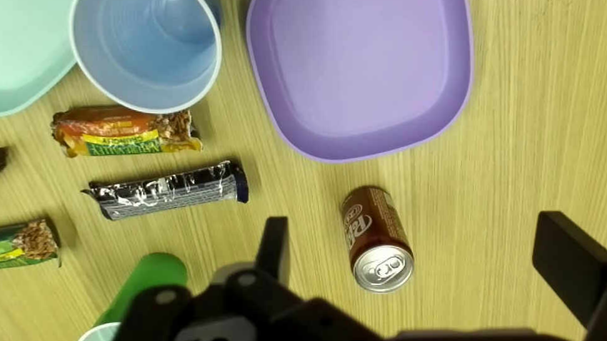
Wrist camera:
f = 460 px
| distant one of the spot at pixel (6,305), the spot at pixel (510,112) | the spot at pixel (6,305) |
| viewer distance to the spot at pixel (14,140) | 17.7 in |
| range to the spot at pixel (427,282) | 21.2 in |
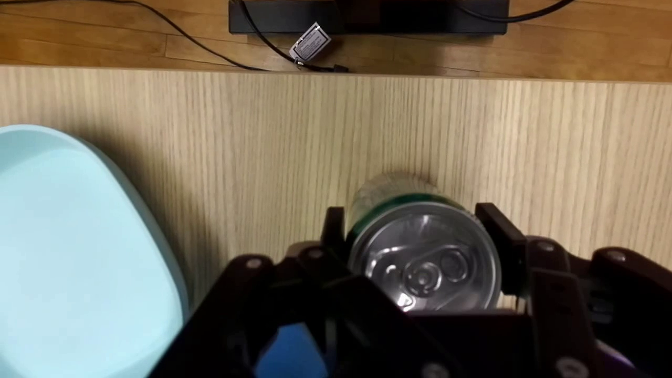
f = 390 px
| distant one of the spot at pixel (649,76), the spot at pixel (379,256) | the spot at pixel (649,76) |
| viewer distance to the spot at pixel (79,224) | 10.2 in |
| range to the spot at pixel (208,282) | 10.1 in |
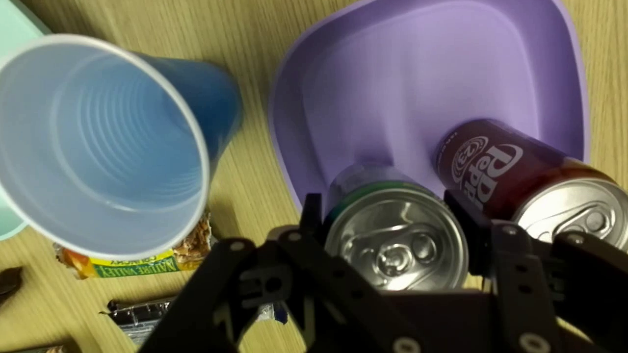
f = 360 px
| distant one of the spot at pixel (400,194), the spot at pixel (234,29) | the spot at pixel (234,29) |
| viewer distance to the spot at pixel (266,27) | 9.0 in |
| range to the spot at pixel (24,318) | 13.0 in |
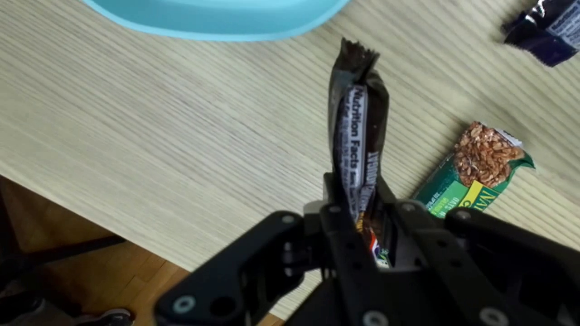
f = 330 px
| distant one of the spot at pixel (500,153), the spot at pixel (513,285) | the spot at pixel (500,153) |
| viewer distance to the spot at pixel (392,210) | 5.3 in |
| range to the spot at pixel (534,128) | 9.0 in |
